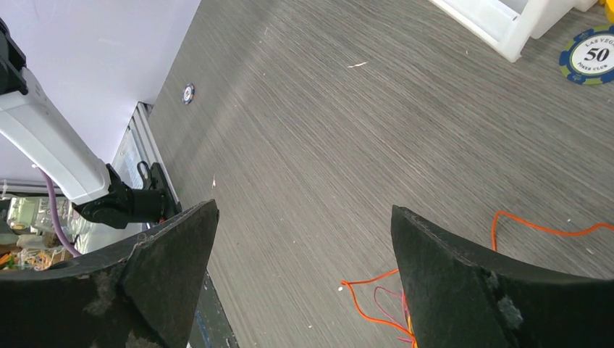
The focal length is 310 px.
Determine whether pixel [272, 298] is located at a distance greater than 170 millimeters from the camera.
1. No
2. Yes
2. Yes
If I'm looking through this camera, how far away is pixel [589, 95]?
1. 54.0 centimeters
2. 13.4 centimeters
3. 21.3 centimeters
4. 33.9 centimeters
3. 21.3 centimeters
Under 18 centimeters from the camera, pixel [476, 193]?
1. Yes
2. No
2. No
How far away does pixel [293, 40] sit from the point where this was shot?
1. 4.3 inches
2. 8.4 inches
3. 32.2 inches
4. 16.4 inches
4. 16.4 inches
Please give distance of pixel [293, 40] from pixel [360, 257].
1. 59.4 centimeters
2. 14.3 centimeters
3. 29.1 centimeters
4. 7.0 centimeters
3. 29.1 centimeters
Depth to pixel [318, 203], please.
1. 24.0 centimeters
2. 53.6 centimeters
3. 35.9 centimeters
3. 35.9 centimeters
